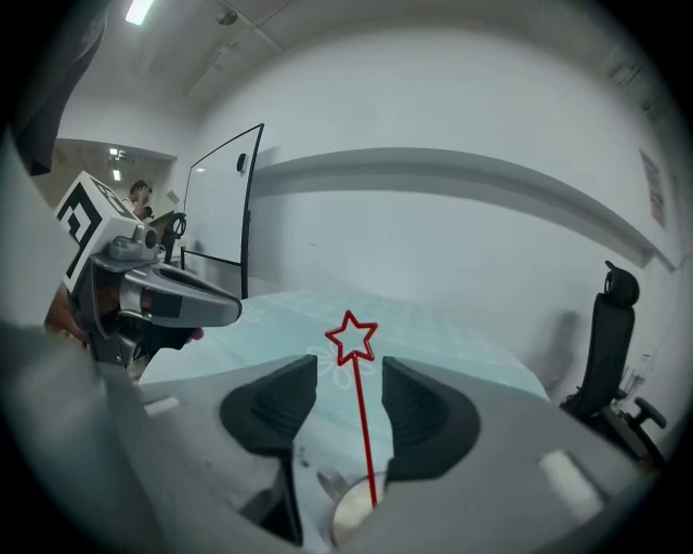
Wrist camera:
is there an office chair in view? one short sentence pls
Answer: Yes, there's a black office chair on the right.
Which is the far one, the framed board at x=222, y=207 or the spot at pixel x=272, y=195?
Answer: The more distant is the spot at pixel x=272, y=195.
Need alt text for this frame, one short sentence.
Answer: Wrist-camera view of a red wand in front of a cloth-covered table, with a second gripper on the left.
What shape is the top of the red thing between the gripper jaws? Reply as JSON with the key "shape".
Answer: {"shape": "star"}
